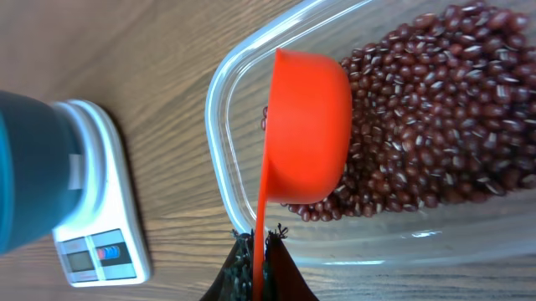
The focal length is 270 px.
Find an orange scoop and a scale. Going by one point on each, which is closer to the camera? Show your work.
Orange scoop: pixel (310, 104), depth ≈ 9.7 cm
Scale: pixel (101, 249), depth ≈ 30.3 cm
Comparison: 9.7 < 30.3
Closer: orange scoop
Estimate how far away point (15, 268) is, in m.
0.471
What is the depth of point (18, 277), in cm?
46.6
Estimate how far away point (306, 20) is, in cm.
12.4
